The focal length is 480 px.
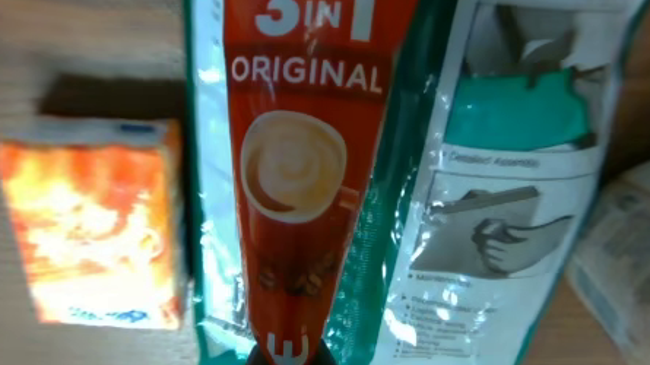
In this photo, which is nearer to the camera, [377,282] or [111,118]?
[111,118]

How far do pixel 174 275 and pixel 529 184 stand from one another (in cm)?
11.6

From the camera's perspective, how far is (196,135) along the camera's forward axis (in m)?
0.148

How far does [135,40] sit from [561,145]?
0.430 ft

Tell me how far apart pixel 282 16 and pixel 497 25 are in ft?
0.229

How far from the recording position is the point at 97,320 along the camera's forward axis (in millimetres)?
158

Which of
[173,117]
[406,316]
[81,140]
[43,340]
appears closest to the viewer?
[81,140]

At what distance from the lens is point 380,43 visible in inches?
3.29

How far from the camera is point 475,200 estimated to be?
0.151 m

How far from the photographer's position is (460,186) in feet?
0.488

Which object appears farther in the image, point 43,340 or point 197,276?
point 43,340

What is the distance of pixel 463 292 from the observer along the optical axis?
170 mm

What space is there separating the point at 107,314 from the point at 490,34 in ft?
0.483

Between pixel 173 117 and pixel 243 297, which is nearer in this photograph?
pixel 173 117

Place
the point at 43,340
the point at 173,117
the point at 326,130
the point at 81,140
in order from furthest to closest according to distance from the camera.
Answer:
the point at 43,340 > the point at 173,117 > the point at 81,140 > the point at 326,130

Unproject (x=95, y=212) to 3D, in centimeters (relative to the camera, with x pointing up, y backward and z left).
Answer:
(-0.9, -13.7, 6.9)

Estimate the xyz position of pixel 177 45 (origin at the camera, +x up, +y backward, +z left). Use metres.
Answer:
(0.042, -0.146, 0.046)

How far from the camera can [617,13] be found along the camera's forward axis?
0.129 m

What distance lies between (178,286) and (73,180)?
51 millimetres

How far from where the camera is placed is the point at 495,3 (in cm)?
12.4

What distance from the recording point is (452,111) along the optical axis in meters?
0.138

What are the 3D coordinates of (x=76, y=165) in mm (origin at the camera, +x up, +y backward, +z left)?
(5, -131, 72)

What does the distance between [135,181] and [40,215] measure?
0.032 m
